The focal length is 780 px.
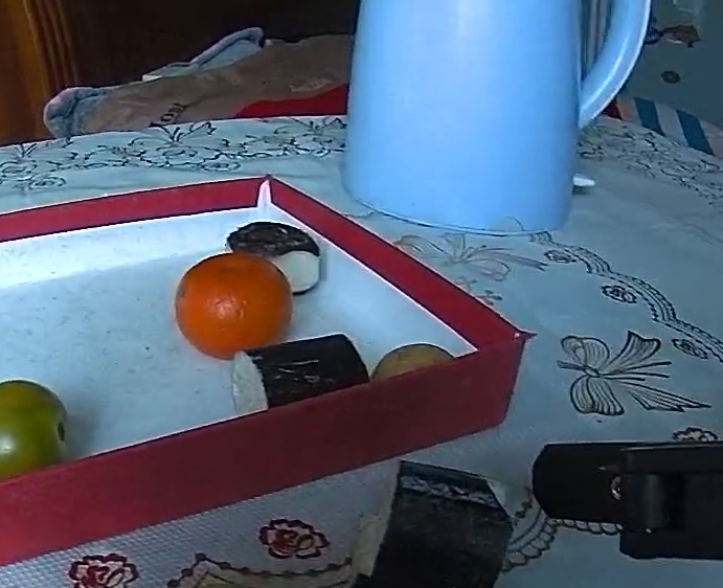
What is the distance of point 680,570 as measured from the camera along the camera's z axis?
20.9 cm

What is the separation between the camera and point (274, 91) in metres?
1.33

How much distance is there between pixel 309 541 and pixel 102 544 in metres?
0.06

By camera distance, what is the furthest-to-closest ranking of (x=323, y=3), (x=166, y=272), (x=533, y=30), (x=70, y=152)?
1. (x=323, y=3)
2. (x=70, y=152)
3. (x=533, y=30)
4. (x=166, y=272)

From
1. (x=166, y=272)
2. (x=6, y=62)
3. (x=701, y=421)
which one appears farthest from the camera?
(x=6, y=62)

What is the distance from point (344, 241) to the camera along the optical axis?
34.8 cm

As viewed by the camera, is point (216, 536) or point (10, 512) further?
point (216, 536)

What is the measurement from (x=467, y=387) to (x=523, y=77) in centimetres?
25.9

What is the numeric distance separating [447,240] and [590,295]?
0.284 feet

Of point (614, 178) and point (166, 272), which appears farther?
point (614, 178)

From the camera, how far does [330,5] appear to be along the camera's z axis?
7.313 feet

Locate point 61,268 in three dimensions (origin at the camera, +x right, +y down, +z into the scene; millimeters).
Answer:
(-138, -15, 346)

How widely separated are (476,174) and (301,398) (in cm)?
27.0

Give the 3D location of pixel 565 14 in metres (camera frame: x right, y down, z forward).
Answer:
(0.128, -0.172, 0.447)

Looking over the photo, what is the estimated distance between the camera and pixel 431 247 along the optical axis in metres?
0.42

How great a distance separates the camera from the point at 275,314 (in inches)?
11.16

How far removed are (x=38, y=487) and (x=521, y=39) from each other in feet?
1.22

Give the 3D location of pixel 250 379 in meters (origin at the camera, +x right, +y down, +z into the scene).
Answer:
(-0.032, 0.025, 0.228)

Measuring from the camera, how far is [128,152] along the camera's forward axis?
576mm

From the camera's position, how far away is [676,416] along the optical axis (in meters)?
0.29

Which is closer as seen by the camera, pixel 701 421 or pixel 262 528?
pixel 262 528

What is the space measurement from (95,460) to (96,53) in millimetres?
1209

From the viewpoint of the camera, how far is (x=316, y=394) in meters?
0.22
